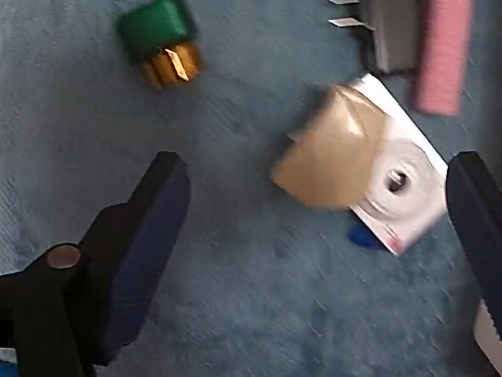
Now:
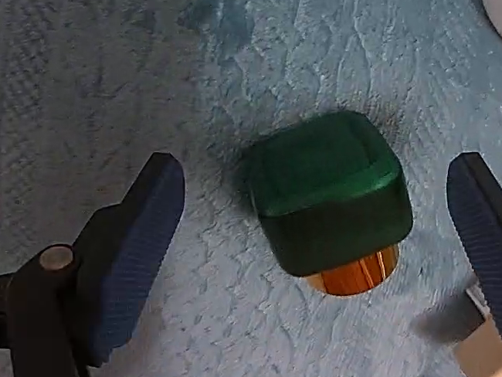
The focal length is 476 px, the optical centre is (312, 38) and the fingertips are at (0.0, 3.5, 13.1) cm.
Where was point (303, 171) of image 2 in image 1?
[139, 8]
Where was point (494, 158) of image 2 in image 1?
[282, 31]
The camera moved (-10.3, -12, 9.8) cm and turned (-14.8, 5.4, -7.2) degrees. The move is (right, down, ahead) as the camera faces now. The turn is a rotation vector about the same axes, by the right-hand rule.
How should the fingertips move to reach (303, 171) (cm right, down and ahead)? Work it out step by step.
In image 1: (139, 8)
Lens distortion: small
With the camera's turn undone = (139, 8) rotated by (14.8, -5.4, 7.2) degrees = (88, -152)
Parallax in y = -152 - 171 = -323 px
Pixels from centre = -152 - 38 = -190 px
Depth = (focal length * move down - pixels from centre * move ahead) / parallax = (476 * (-12) - (-190) * 9.8) / (-323) = (-5712 - (-1862)) / (-323) = -3850 / (-323) = 11.9 cm
Right of the camera = (x - centre x) * depth / focal length = (303 - 312) * 11.9 / 476 = -0.2 cm
Down from the camera = (y - centre y) * depth / focal length = (171 - 38) * 11.9 / 476 = 3.3 cm
Offset = (right, down, depth) - fingertips = (-0.2, 3.3, 11.9) - (0.0, 3.5, 13.1) = (-0.2, -0.2, -1.2) cm
Between the fingers? yes
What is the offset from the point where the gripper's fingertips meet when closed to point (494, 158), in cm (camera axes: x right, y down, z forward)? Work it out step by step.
In image 1: (282, 31)
Lens distortion: noticeable, but triangulation still works here
With the camera's turn undone = (282, 31) rotated by (14.8, -5.4, 7.2) degrees = (244, -103)
Parallax in y = -103 - 158 = -261 px
Pixels from centre = -103 - 38 = -141 px
Depth = (focal length * move down - pixels from centre * move ahead) / parallax = (476 * (-12) - (-141) * 9.8) / (-261) = (-5712 - (-1381.8)) / (-261) = -4330.2 / (-261) = 16.6 cm
Right of the camera ~ 6.8 cm
Down from the camera ~ 4.5 cm
Offset = (right, down, depth) - fingertips = (6.8, 4.5, 16.6) - (0.0, 3.5, 13.1) = (6.8, 1.0, 3.5) cm
Between the fingers? no
